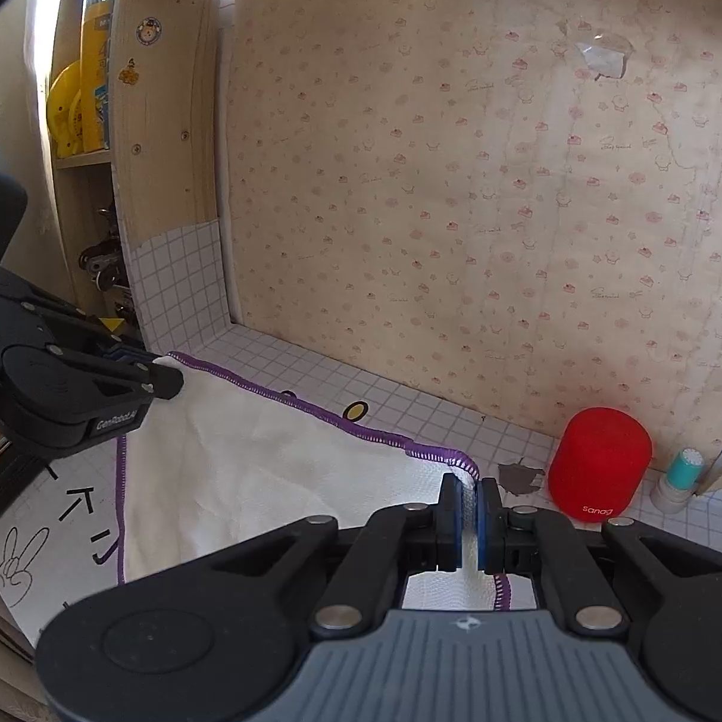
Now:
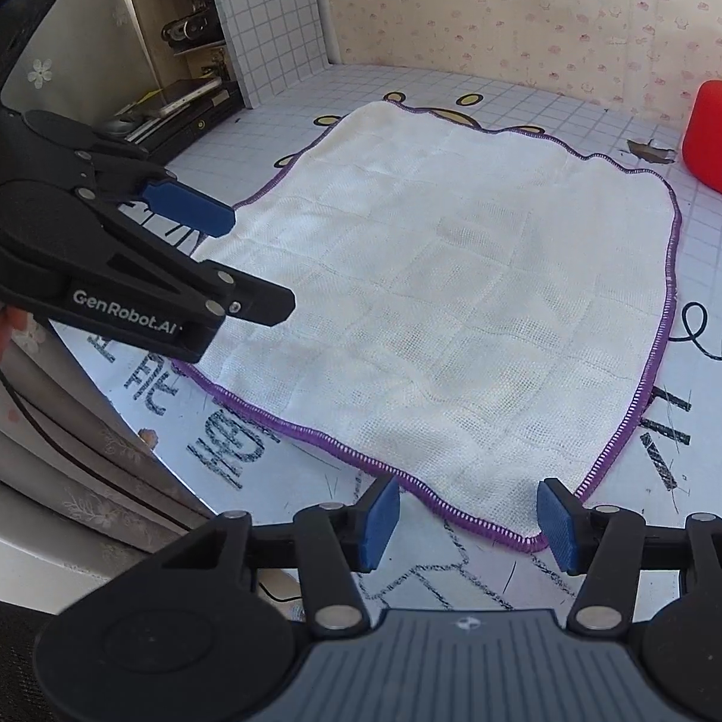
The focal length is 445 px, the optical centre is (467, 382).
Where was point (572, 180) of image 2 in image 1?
hidden
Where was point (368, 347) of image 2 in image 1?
hidden
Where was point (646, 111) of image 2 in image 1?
[521, 418]
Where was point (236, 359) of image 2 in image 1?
hidden
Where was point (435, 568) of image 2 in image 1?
out of view
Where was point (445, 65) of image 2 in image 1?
[336, 353]
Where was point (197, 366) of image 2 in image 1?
hidden
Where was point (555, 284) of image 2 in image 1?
hidden
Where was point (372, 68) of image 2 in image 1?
[269, 341]
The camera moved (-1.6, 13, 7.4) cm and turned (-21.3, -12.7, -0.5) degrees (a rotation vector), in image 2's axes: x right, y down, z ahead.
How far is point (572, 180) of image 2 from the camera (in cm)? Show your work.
In image 1: hidden, so can't triangulate
Estimated depth ≈ 27.7 cm
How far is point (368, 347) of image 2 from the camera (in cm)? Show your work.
In image 1: hidden, so can't triangulate
Estimated depth ≈ 20.6 cm
